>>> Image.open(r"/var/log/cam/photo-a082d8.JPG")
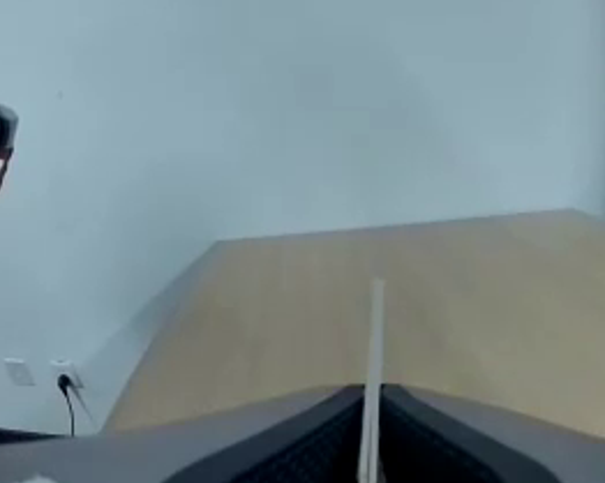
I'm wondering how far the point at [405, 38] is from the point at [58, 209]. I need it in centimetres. 95.6 cm.
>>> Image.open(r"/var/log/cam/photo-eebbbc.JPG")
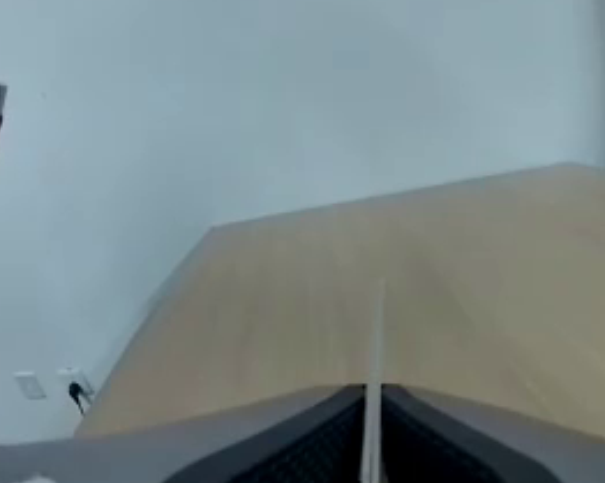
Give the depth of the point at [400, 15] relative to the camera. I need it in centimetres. 70.0 cm.
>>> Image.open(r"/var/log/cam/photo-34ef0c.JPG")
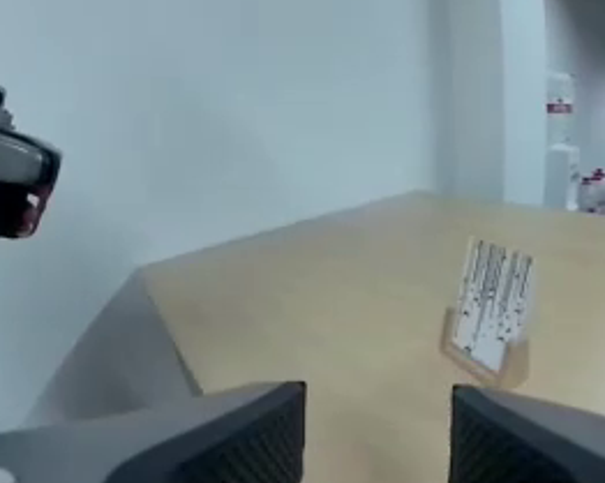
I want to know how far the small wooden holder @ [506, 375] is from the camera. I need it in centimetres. 31.0 cm.
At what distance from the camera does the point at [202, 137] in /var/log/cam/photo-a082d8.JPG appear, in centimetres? 78.6 cm.
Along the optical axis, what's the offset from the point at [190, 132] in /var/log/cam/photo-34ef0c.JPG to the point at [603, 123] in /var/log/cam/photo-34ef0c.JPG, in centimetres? 204.7 cm.
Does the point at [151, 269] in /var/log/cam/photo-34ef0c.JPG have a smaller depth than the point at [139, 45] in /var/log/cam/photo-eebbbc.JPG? No.
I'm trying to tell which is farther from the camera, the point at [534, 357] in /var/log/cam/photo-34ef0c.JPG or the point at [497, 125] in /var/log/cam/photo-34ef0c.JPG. The point at [497, 125] in /var/log/cam/photo-34ef0c.JPG.
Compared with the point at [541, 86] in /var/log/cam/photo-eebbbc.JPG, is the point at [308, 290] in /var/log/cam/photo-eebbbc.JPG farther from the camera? No.
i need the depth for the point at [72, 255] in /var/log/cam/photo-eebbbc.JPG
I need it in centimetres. 88.3 cm.
